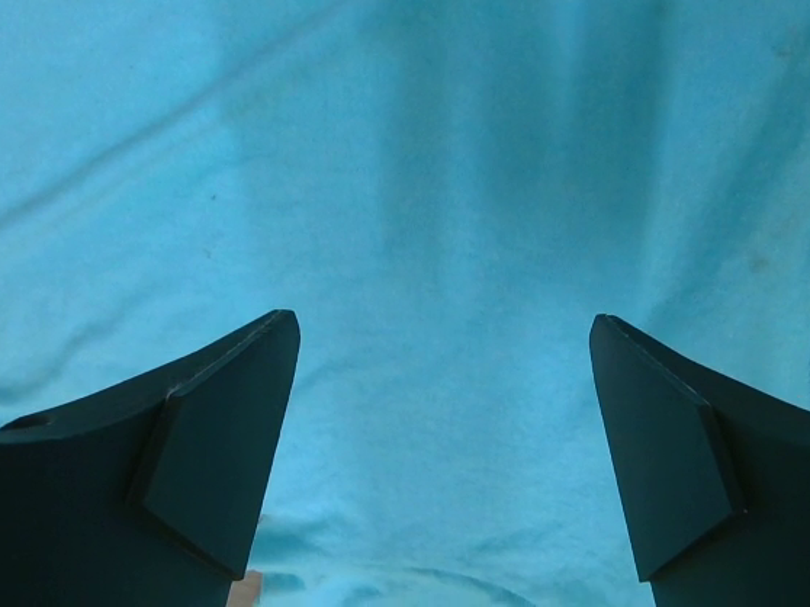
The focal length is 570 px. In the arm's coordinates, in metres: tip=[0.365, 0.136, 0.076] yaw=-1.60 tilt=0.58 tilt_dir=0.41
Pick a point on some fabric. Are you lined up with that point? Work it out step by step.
Fabric: at (453, 135)
Going straight down, the gripper lands at: (487, 254)
Offset right in the image ≈ -0.012 m
Offset up in the image ≈ 0.042 m
Image right, in the arm's axes = (cos(yaw), sin(yaw)) = (cos(-1.60), sin(-1.60)) = (-0.029, -1.000)
Image up, in the arm's axes = (-sin(yaw), cos(yaw)) = (1.000, -0.029)
Move = offset right · image right + offset up · image up = -0.012 · (-0.029, -1.000) + 0.042 · (1.000, -0.029) = (0.042, 0.011) m
Target = tip + move = (0.365, 0.136) + (0.042, 0.011) = (0.407, 0.147) m
Distance to move = √(0.042² + 0.011²) = 0.043 m
Lined up (within 0.02 m)? 0.043 ≥ 0.02, so no
